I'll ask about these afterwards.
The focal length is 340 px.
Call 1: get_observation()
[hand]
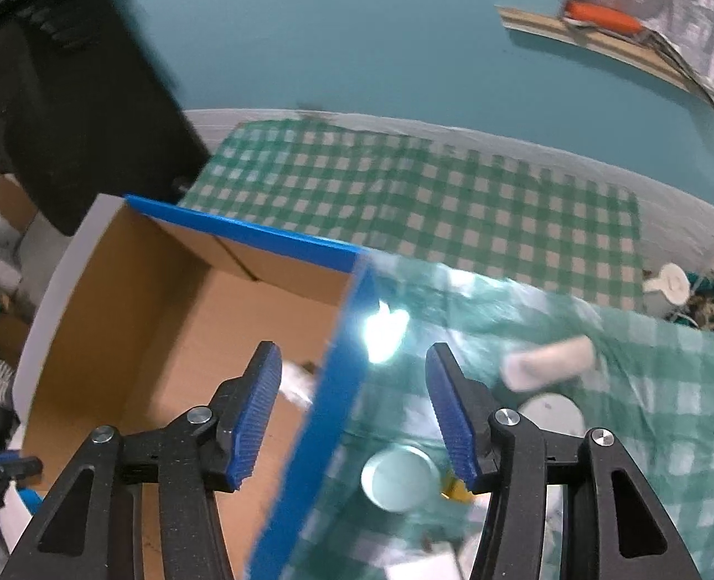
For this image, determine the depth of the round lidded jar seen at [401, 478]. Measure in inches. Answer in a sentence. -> The round lidded jar seen at [401, 478] sits 6.7 inches from the camera.
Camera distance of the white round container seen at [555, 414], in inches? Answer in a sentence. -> The range from the camera to the white round container seen at [555, 414] is 7.7 inches.
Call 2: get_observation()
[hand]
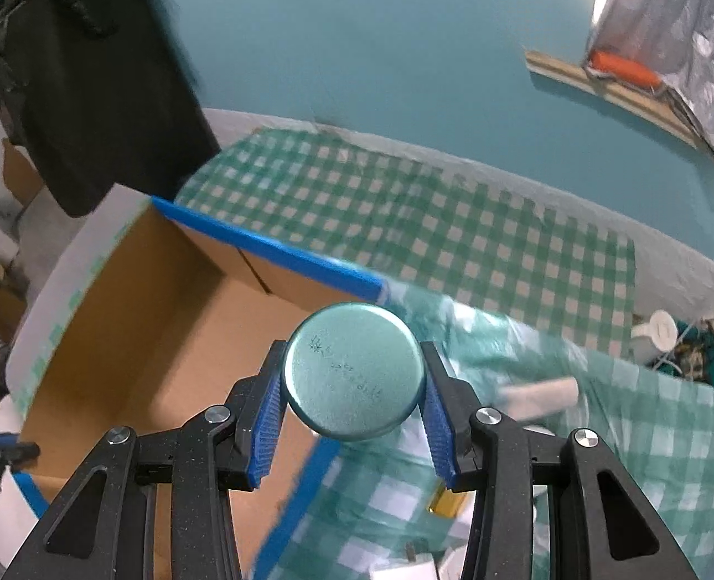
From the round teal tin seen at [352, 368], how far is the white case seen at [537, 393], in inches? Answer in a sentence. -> The straight-line distance between the round teal tin seen at [352, 368] and the white case seen at [537, 393] is 7.5 inches.
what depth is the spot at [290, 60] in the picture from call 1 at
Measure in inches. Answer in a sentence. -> The camera sees the spot at [290, 60] in the picture from call 1 at a depth of 26.7 inches.
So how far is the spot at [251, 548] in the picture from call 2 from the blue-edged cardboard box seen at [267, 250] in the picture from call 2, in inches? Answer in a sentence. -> The distance separating the spot at [251, 548] in the picture from call 2 and the blue-edged cardboard box seen at [267, 250] in the picture from call 2 is roughly 9.9 inches.
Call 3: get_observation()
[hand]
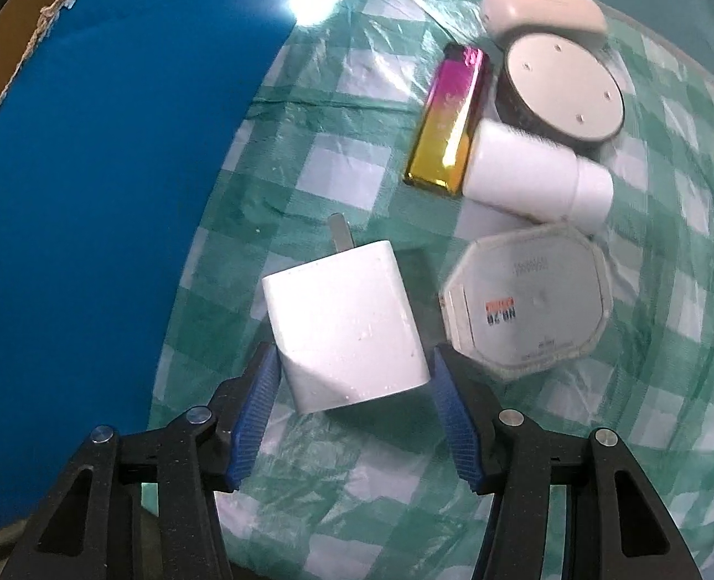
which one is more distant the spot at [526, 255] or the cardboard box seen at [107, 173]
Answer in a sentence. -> Depth comparison of the spot at [526, 255] and the cardboard box seen at [107, 173]: the farther is the spot at [526, 255].
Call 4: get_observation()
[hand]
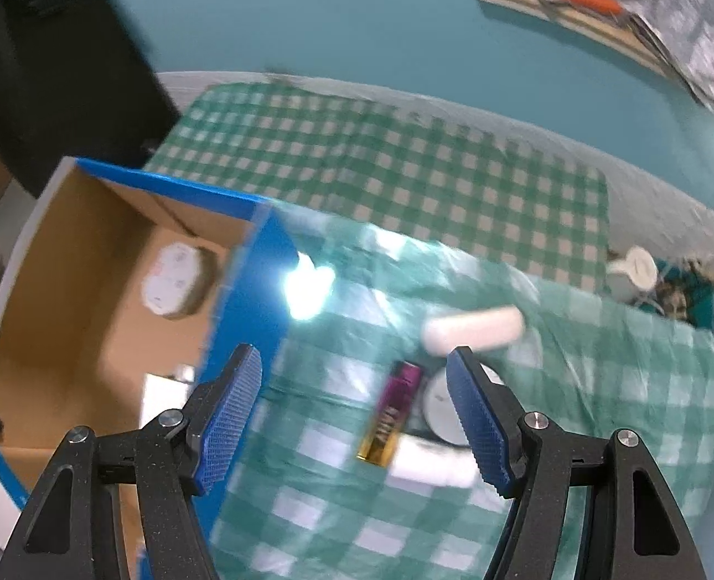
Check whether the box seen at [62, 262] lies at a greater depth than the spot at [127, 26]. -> No.
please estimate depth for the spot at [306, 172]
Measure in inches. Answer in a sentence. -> The photo places the spot at [306, 172] at a depth of 28.3 inches.
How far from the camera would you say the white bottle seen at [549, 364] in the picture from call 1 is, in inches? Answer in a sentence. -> The white bottle seen at [549, 364] in the picture from call 1 sits 8.0 inches from the camera.
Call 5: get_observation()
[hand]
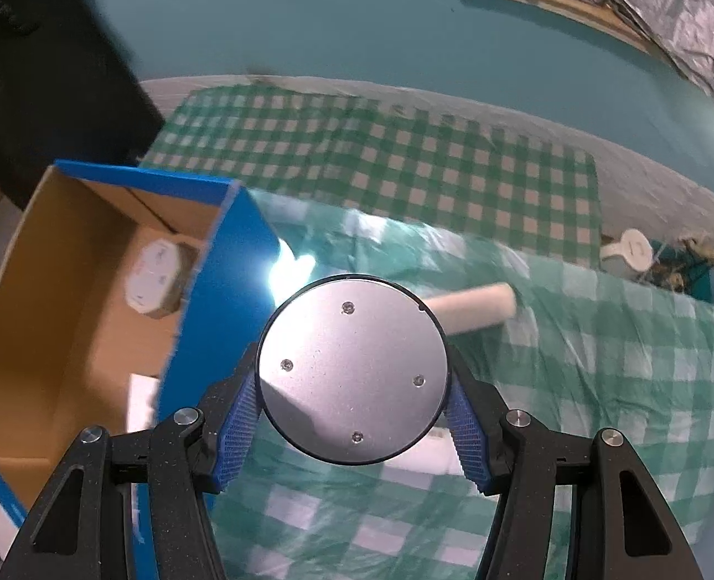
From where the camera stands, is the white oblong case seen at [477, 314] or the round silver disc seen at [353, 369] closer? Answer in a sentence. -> Weighing the white oblong case seen at [477, 314] against the round silver disc seen at [353, 369] for camera distance, the nearer is the round silver disc.
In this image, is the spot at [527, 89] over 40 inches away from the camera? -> No.
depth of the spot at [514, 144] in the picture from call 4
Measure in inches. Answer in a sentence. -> The distance from the camera to the spot at [514, 144] in the picture from call 4 comes out to 26.5 inches.
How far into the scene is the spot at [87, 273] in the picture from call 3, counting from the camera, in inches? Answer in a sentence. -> The range from the camera to the spot at [87, 273] in the picture from call 3 is 3.5 inches.
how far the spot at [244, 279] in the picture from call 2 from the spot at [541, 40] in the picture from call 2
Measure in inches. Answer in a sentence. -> The distance separating the spot at [244, 279] in the picture from call 2 and the spot at [541, 40] in the picture from call 2 is roughly 24.0 inches.
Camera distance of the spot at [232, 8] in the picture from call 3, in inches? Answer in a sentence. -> The depth at the spot at [232, 8] in the picture from call 3 is 3.9 inches.
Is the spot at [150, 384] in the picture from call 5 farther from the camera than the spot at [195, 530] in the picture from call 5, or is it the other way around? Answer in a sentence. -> Checking the spot at [150, 384] in the picture from call 5 against the spot at [195, 530] in the picture from call 5, the farther from the camera turns out to be the spot at [150, 384] in the picture from call 5.
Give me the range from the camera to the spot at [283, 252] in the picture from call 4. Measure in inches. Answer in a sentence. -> From where the picture was taken, the spot at [283, 252] in the picture from call 4 is about 8.4 inches away.
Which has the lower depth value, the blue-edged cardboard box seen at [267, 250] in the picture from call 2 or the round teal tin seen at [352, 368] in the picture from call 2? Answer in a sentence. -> Of the blue-edged cardboard box seen at [267, 250] in the picture from call 2 and the round teal tin seen at [352, 368] in the picture from call 2, the lower depth value goes to the round teal tin.
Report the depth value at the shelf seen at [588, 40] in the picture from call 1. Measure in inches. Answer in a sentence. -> The shelf seen at [588, 40] in the picture from call 1 appears at a camera distance of 13.8 inches.
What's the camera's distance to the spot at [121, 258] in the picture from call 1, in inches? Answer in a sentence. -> The photo places the spot at [121, 258] in the picture from call 1 at a depth of 9.8 inches.
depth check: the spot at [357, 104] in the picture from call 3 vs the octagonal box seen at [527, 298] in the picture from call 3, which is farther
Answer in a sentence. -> Of the spot at [357, 104] in the picture from call 3 and the octagonal box seen at [527, 298] in the picture from call 3, the more distant from the viewpoint is the spot at [357, 104] in the picture from call 3.
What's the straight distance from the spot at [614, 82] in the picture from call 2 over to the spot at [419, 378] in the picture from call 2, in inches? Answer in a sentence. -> The real-world distance between the spot at [614, 82] in the picture from call 2 and the spot at [419, 378] in the picture from call 2 is approximately 25.1 inches.
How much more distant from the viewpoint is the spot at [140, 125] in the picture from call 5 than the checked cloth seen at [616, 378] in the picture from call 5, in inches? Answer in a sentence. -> The spot at [140, 125] in the picture from call 5 is farther from the camera than the checked cloth seen at [616, 378] in the picture from call 5 by 28.9 inches.
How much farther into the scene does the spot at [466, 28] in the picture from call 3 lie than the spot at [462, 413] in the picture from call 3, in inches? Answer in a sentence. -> The distance from the camera to the spot at [466, 28] in the picture from call 3 exceeds that to the spot at [462, 413] in the picture from call 3 by 2.0 inches.
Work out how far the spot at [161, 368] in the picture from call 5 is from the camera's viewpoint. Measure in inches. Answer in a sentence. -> The z-distance from the camera to the spot at [161, 368] in the picture from call 5 is 9.8 inches.
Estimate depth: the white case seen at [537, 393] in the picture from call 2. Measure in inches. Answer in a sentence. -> Seen from the camera, the white case seen at [537, 393] in the picture from call 2 lies at a depth of 8.9 inches.
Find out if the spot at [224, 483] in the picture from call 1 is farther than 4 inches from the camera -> No.
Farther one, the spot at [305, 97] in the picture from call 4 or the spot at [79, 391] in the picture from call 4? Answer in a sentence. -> For the spot at [305, 97] in the picture from call 4 versus the spot at [79, 391] in the picture from call 4, the deeper object is the spot at [305, 97] in the picture from call 4.
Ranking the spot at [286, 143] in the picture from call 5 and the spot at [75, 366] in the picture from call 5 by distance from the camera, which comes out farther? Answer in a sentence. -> Comparing how far the spot at [286, 143] in the picture from call 5 and the spot at [75, 366] in the picture from call 5 are from the camera, the farther is the spot at [286, 143] in the picture from call 5.
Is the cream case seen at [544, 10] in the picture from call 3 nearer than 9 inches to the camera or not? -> Yes.
